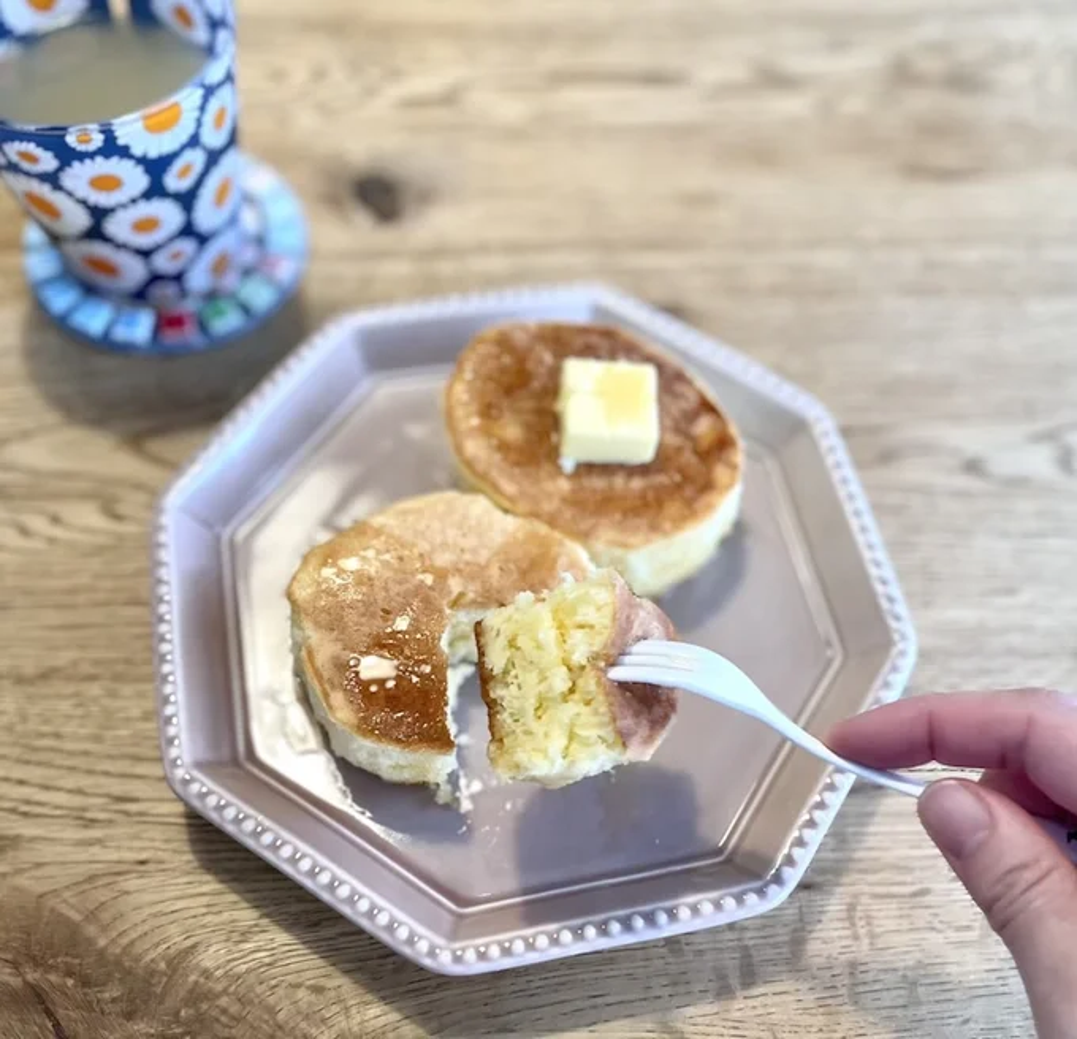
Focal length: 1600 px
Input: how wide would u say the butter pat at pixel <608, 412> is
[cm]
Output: About 2.9 cm across.
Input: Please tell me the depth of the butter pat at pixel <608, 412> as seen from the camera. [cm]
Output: Looks like 47.5 cm.
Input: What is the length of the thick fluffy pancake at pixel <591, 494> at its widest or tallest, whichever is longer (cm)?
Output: My estimate is 9.5 cm.
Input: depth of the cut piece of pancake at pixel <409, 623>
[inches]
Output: About 17.4 in from the camera.
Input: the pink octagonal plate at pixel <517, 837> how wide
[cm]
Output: About 21.4 cm.
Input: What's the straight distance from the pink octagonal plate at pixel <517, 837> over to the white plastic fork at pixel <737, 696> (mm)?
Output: Around 75 mm.
